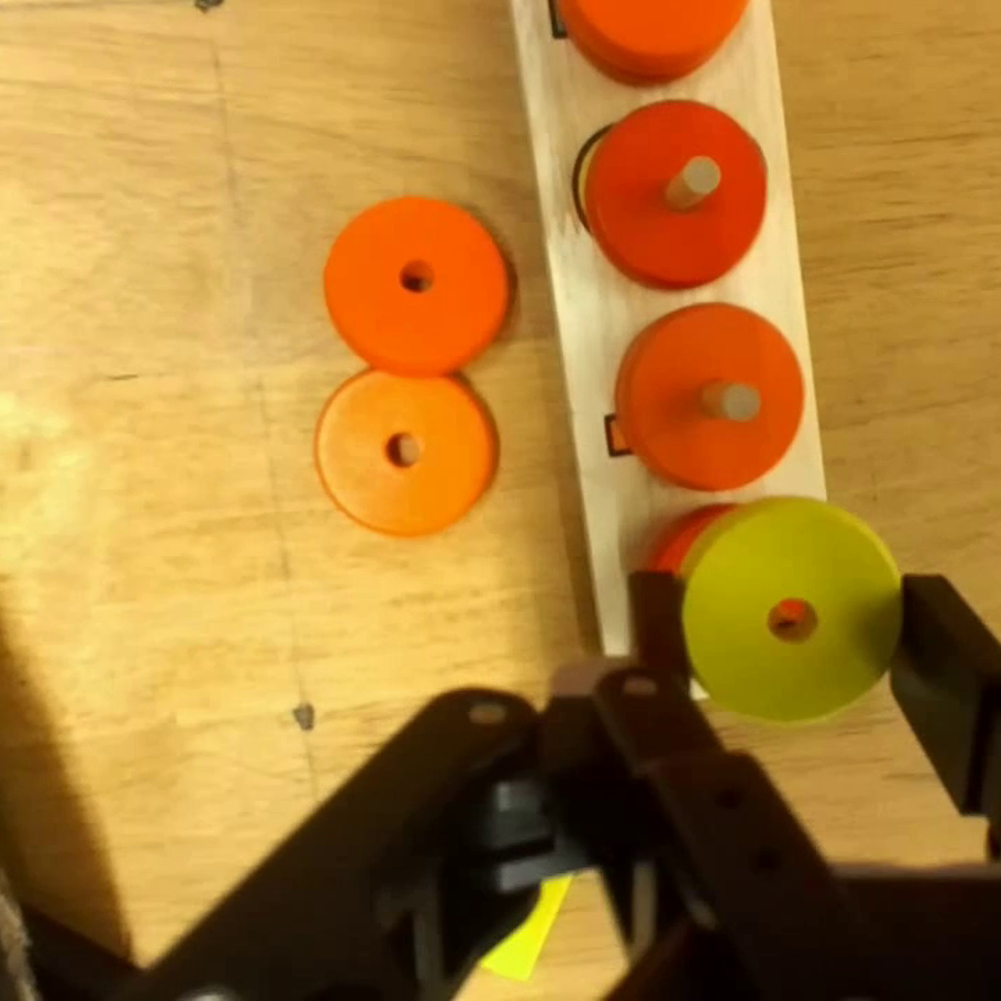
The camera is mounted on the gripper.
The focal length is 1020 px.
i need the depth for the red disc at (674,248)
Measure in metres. 0.198 metres
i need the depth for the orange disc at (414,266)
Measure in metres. 0.209 metres
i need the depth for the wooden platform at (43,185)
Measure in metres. 0.210 metres
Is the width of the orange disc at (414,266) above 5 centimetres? no
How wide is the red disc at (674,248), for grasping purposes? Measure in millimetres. 36 millimetres
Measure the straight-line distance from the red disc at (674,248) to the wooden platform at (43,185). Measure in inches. 5.1 inches
